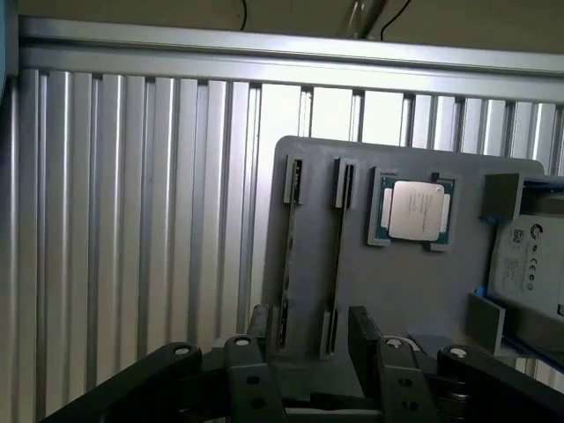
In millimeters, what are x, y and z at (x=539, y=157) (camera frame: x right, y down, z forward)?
(205, -46, 272)

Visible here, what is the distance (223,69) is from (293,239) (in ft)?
0.46

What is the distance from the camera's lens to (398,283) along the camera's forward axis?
0.27 metres

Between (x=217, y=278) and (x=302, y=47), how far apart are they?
190 mm

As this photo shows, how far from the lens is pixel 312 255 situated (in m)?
0.27

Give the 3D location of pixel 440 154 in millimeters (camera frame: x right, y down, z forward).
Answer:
(121, -47, 263)

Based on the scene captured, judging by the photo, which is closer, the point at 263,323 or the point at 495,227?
the point at 263,323

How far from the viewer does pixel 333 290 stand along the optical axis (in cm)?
26.4

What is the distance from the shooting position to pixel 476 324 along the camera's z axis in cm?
25.6

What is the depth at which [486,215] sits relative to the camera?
25.7cm

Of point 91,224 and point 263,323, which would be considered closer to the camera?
point 263,323

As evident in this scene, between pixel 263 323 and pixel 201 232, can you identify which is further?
pixel 201 232

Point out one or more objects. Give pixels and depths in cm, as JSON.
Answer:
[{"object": "processor", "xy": [413, 209], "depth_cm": 25.1}, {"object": "ram", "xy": [338, 256], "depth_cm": 26.1}, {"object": "grey holder", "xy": [400, 283], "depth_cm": 26.7}]

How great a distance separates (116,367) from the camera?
0.910ft

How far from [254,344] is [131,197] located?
0.21 metres

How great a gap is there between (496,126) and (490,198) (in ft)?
0.20

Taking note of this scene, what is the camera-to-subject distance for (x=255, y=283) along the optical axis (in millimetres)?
275

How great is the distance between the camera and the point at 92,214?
0.27 metres
